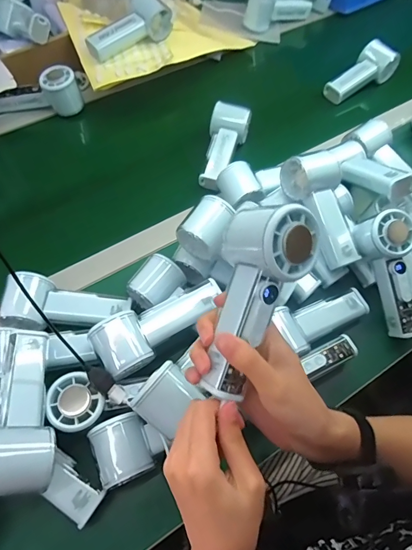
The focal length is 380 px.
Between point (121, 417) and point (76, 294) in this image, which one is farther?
point (76, 294)

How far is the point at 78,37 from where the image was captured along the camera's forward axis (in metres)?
0.671

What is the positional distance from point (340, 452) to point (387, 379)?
0.830 metres

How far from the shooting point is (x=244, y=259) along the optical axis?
0.296m

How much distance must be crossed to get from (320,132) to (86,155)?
66.2 centimetres

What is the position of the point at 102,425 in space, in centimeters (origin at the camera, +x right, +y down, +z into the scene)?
(-10.3, 15.1, 37.8)

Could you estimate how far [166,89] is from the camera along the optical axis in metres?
0.815

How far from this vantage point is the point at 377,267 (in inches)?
18.67

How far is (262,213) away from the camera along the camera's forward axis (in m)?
0.274

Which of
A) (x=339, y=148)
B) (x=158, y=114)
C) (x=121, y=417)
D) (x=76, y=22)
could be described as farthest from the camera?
(x=158, y=114)

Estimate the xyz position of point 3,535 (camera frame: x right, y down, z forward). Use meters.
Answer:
(-0.206, 0.265, 0.385)

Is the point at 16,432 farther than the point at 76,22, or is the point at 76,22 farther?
the point at 76,22

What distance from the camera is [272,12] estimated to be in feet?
2.647

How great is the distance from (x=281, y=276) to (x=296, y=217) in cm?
4.8

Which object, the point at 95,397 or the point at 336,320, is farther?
the point at 336,320

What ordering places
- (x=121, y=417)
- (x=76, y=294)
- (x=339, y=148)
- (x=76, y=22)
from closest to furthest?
1. (x=121, y=417)
2. (x=76, y=294)
3. (x=339, y=148)
4. (x=76, y=22)

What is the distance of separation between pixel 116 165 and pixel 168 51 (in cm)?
30.6

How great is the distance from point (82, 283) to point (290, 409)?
0.314 metres

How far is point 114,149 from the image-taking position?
2.865ft

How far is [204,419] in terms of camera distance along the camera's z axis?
0.269 metres

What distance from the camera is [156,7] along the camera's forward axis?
65.9 centimetres

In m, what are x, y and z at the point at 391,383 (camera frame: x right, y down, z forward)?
(0.500, 0.291, 1.016)

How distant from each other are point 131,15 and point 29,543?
77.3 centimetres
